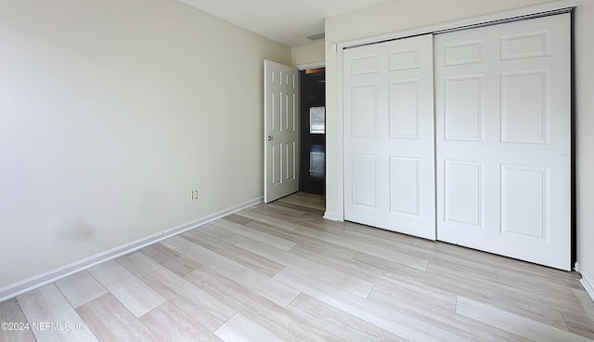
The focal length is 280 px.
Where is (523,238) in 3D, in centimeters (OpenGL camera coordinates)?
(192, -57, -237)

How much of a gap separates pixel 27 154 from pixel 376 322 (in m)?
2.64

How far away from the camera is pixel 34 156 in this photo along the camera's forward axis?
2045mm

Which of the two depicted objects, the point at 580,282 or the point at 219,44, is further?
the point at 219,44

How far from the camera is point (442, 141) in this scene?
271 cm

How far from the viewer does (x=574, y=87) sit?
2123mm

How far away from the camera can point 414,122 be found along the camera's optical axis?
2.82m

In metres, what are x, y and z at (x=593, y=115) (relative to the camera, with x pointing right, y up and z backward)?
(2.00, 0.37, -1.88)

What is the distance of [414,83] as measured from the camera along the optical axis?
2777mm

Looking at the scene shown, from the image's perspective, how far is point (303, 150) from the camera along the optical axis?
4.85 metres

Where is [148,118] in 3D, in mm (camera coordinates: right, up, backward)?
(-1441, 510, -2723)

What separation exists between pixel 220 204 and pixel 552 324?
3195mm

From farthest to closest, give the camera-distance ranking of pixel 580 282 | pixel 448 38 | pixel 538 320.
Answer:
pixel 448 38, pixel 580 282, pixel 538 320

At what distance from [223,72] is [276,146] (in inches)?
51.9

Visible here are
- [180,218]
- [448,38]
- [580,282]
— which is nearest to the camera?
[580,282]

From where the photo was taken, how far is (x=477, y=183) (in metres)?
2.55

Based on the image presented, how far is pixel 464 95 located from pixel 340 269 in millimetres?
1910

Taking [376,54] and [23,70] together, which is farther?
[376,54]

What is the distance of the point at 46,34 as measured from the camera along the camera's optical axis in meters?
2.05

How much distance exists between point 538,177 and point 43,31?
396 centimetres

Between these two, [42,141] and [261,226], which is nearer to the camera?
[42,141]

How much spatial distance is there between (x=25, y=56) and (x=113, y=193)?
1.18m

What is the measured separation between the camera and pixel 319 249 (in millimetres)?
2658
